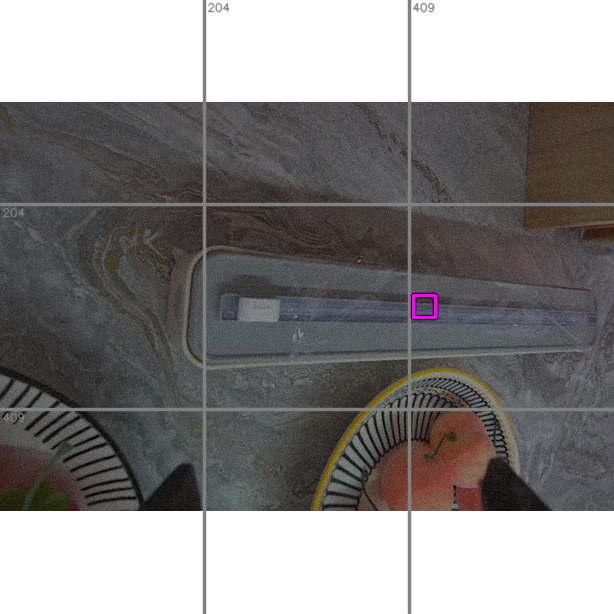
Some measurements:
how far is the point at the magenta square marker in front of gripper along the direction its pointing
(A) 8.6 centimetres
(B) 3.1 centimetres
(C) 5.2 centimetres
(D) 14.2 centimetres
(D) 14.2 centimetres
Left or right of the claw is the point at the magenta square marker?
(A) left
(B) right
(B) right
